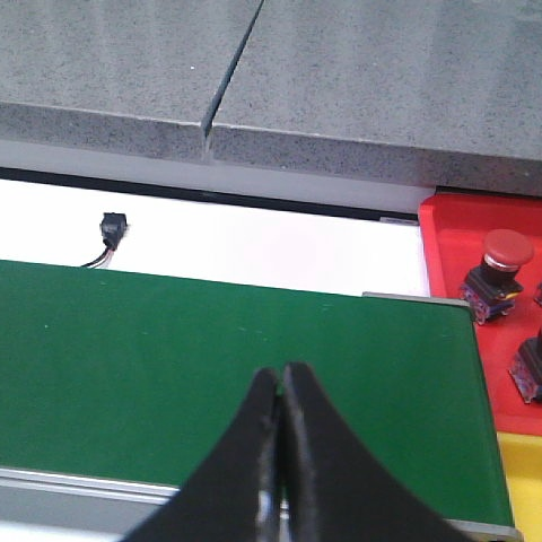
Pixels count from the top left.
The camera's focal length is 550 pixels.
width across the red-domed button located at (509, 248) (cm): 3
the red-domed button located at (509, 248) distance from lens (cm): 42
